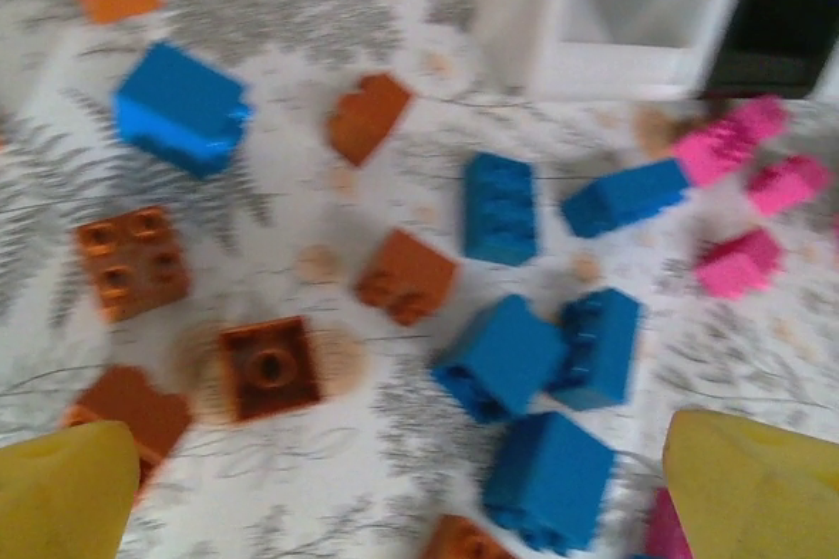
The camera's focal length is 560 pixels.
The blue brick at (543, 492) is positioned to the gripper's right.
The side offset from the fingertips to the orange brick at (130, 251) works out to 4 in to the left.
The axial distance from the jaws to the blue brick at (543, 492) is 3 in.
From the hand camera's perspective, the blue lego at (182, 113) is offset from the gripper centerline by 1 in up.
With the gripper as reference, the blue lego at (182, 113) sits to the left.
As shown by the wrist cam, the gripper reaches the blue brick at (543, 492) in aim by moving down.
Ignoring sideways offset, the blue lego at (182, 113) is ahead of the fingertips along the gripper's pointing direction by 5 in.
